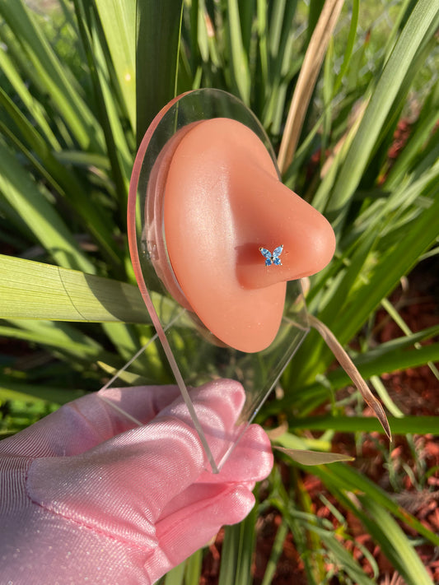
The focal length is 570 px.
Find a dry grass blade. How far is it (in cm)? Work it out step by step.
Location: (351, 371)
Endpoints: (313, 315), (390, 438)
Span in the image = √((390 - 313)² + (438 - 315)²) = 145 px
Physical span ≈ 5.0 cm
Distance from the camera = focal length · physical span / span in the image = 570 · 5.0 / 145 = 19.7 cm
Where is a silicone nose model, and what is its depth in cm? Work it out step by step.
Location: (231, 231)
Endpoints: (194, 123), (267, 346)
Span in the image = √((267 - 194)² + (346 - 123)²) = 235 px
Physical span ≈ 6.6 cm
Distance from the camera = focal length · physical span / span in the image = 570 · 6.6 / 235 = 16.0 cm
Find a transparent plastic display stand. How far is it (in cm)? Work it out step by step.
Location: (170, 306)
Endpoints: (166, 105), (222, 464)
Span in the image = √((222 - 166)² + (464 - 105)²) = 363 px
Physical span ≈ 11.5 cm
Distance from the camera = focal length · physical span / span in the image = 570 · 11.5 / 363 = 18.1 cm
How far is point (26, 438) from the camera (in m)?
0.189
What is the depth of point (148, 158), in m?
0.155
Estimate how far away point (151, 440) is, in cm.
18.9
